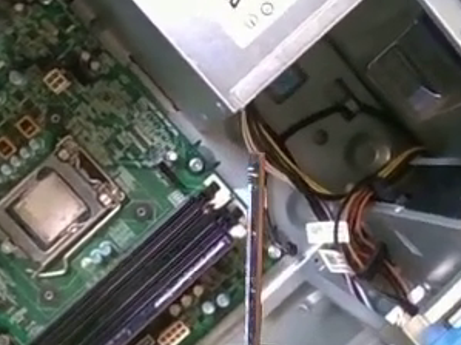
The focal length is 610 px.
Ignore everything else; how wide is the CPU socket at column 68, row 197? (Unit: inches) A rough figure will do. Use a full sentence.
The CPU socket at column 68, row 197 has a width of 3 in.
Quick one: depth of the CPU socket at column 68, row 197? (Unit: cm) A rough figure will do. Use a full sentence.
The CPU socket at column 68, row 197 lies at roughly 36 cm from the camera.
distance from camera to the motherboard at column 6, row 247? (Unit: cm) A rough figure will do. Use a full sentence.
The motherboard at column 6, row 247 has a depth from the camera of 36 cm.
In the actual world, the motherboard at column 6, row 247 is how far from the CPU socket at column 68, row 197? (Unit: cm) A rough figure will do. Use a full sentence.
The 3D distance between the motherboard at column 6, row 247 and the CPU socket at column 68, row 197 comes to 5 cm.
